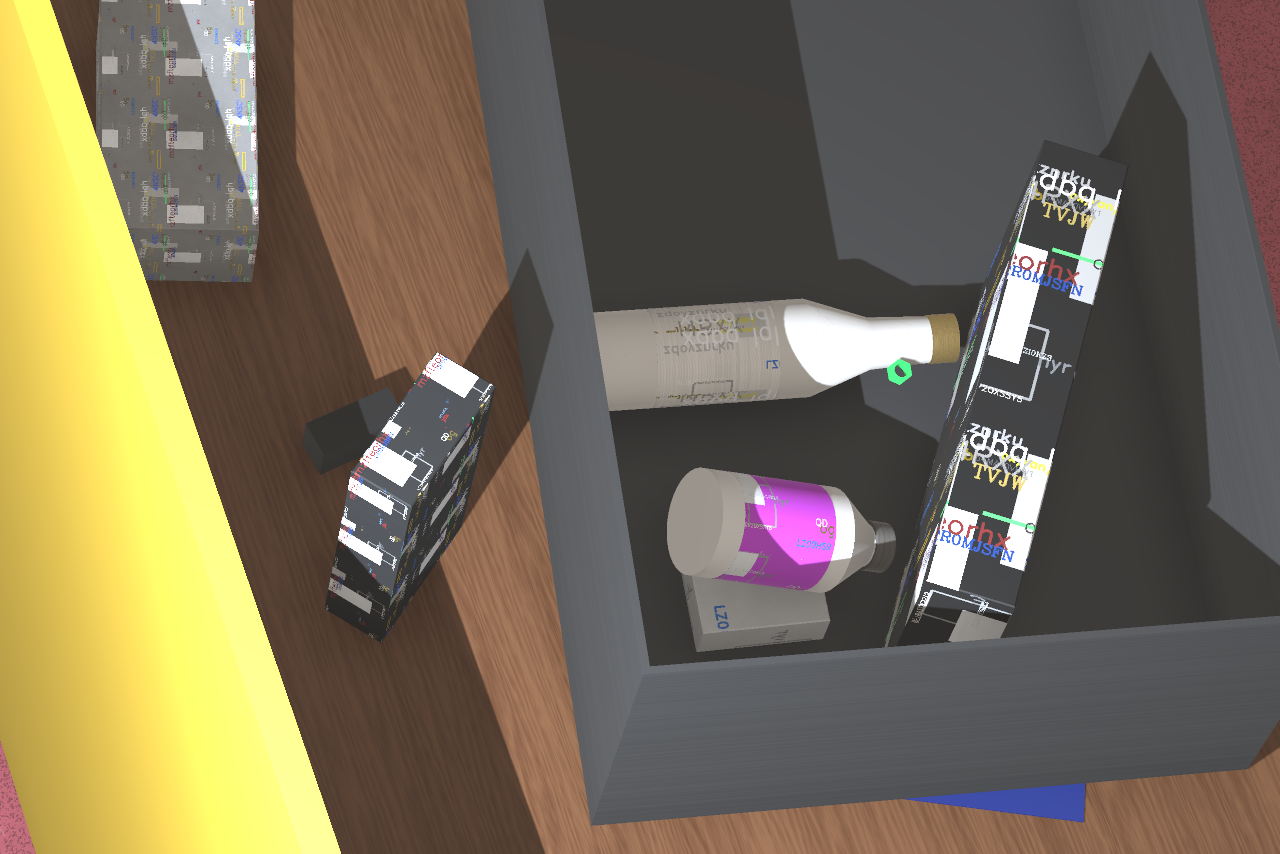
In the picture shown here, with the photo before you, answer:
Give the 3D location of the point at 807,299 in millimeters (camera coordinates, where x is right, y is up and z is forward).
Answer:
(104, 79, 3021)

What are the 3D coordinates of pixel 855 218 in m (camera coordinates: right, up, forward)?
(0.135, 0.130, 3.052)

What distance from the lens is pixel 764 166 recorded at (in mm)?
3059

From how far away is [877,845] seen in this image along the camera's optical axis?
2867 mm

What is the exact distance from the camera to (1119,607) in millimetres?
2955

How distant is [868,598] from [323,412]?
34.7 centimetres

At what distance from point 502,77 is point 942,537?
1.436 feet

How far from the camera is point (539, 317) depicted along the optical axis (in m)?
2.90

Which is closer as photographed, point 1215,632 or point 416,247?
point 1215,632

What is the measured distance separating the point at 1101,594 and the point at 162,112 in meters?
0.64

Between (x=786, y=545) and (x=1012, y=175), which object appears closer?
(x=786, y=545)

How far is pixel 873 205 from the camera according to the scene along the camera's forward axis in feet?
10.03

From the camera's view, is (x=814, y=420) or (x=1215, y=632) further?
(x=814, y=420)

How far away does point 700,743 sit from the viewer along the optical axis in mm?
2755

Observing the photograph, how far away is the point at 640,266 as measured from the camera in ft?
9.89

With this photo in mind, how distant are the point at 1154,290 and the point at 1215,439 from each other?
0.456ft

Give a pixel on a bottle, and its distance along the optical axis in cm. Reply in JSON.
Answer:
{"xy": [755, 350], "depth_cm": 293.4}

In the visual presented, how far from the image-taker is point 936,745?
9.225ft
